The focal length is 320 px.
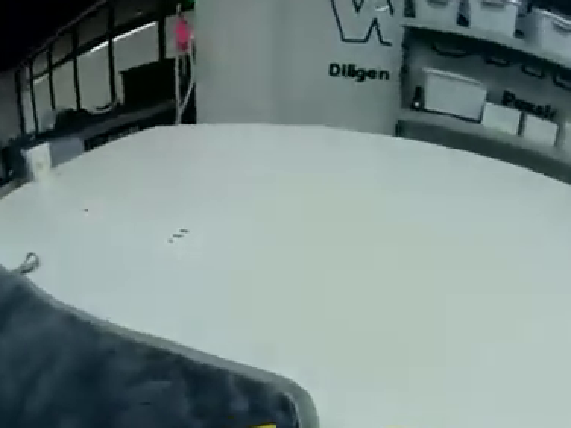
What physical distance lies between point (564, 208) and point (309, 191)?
0.42 metres

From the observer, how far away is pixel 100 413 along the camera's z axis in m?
0.12

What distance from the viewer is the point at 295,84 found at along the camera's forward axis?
237.3 cm

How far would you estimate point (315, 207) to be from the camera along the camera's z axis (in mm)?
347

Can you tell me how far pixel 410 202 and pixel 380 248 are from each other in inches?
4.73

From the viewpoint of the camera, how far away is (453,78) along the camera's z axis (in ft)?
5.30

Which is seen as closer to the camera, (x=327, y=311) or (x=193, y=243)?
(x=327, y=311)

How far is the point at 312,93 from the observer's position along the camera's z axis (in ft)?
7.78

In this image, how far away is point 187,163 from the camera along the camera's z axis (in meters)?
0.54

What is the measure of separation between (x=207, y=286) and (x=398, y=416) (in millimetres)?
159

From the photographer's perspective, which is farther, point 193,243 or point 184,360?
point 193,243

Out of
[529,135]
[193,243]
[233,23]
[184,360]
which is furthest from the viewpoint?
[233,23]

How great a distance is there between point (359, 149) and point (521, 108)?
2.02 meters

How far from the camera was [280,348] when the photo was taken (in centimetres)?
17.3

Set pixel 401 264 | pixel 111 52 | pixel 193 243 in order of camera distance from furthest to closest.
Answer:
pixel 111 52 → pixel 193 243 → pixel 401 264

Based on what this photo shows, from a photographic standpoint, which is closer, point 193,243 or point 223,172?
point 193,243

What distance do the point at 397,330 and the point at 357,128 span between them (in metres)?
2.32

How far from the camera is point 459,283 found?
22.1 centimetres

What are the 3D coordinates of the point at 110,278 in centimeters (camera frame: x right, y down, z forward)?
(-15.2, 4.7, 24.4)

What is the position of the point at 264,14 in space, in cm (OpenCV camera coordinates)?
(-19.7, -158.7, 217.1)

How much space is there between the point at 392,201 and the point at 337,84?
2.16m

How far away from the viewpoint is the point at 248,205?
0.36m

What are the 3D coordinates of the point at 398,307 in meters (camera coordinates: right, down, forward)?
(0.076, 0.061, 0.199)
